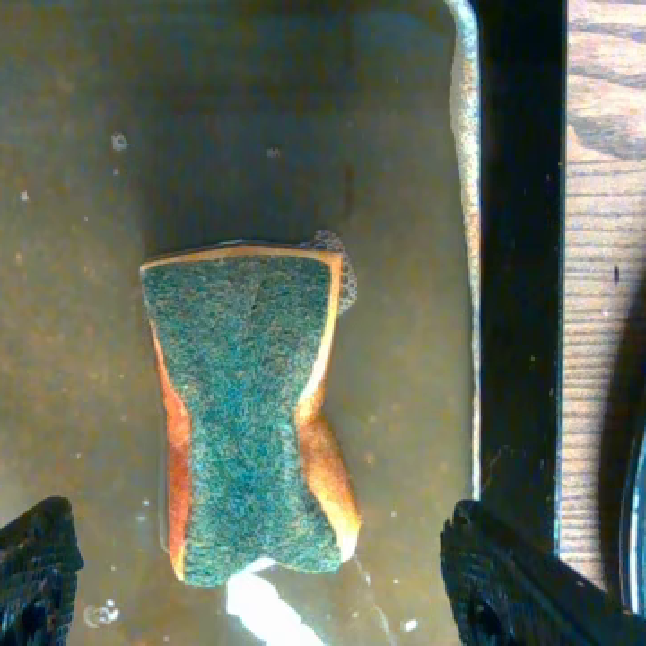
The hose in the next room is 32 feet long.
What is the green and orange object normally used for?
Scrubbing and cleaning
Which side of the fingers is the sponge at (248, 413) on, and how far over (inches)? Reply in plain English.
Around 0.1 in left.
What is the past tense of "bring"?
Brought
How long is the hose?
32 feet
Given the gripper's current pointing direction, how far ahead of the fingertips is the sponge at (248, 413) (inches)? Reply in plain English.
I'd say 2.1 in.
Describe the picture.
A green and orange scrubbing sponge lies on a wet, brownish surface with a black edge, between two dark gripper fingers.
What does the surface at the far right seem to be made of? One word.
Wood
